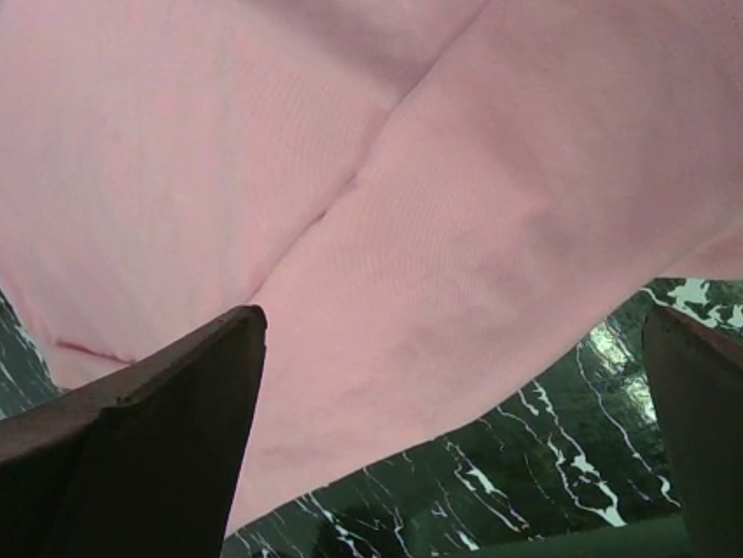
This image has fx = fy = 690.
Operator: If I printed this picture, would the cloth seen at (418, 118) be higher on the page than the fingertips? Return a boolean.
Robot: True.
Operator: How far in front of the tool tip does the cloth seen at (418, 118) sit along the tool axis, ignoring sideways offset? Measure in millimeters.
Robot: The cloth seen at (418, 118): 108 mm.
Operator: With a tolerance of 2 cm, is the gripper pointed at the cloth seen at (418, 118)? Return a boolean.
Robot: false
